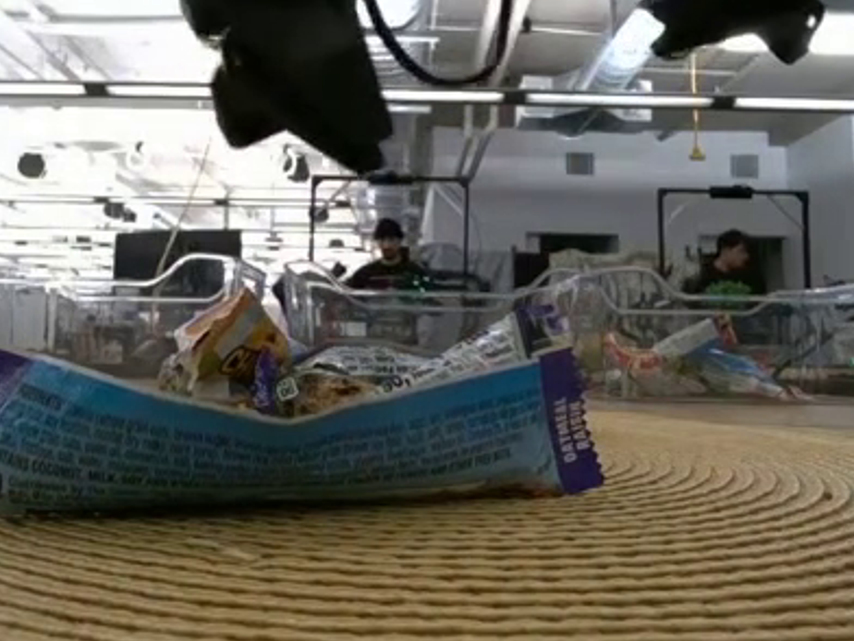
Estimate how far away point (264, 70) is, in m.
0.289
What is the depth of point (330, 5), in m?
0.255
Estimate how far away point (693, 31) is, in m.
0.354
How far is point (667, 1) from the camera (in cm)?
32.9
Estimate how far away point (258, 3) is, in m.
0.243
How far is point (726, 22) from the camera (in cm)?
35.3
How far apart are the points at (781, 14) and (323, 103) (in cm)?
24.6
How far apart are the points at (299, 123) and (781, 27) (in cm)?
25.7
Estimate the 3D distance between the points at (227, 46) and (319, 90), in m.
0.075
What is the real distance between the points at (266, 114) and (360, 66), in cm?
5.7
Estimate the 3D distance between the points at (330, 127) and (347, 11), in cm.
4.5
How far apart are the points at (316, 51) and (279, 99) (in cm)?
4.0
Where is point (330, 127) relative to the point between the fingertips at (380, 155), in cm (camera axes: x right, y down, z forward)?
-2.0, -1.4, 1.4
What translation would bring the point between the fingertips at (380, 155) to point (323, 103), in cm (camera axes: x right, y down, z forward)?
-2.0, -1.6, -1.3
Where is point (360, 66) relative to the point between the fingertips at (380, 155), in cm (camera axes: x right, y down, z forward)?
-0.7, -2.9, -1.3
